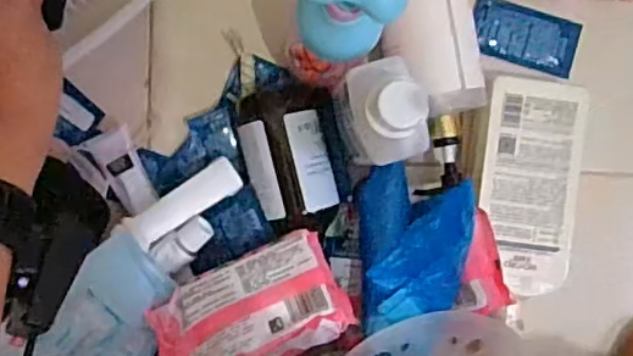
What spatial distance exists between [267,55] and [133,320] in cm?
27.3

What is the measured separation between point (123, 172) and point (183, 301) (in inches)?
5.61

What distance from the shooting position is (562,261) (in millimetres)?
624

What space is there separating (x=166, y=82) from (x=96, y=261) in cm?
19.5

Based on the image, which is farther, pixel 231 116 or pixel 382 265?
pixel 231 116

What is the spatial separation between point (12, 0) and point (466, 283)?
0.42 m

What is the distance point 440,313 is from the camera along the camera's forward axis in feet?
1.95

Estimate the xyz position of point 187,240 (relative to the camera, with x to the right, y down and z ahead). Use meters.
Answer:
(-0.113, 0.054, 0.598)

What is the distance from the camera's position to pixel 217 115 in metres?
0.64

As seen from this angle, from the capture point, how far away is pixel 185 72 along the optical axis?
65.8cm

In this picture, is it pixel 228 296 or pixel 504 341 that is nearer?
pixel 228 296

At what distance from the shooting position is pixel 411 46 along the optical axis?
0.60 m

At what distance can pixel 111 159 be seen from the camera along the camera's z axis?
2.070 feet

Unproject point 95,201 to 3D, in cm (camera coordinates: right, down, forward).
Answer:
(-18.8, 2.0, 58.0)

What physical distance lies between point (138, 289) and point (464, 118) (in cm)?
34.3

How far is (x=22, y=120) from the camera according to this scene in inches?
15.91

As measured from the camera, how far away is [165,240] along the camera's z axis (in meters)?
0.60

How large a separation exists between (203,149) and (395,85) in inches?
10.10

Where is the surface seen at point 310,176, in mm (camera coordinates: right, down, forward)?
(-6, -2, 595)

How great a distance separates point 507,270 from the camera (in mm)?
634
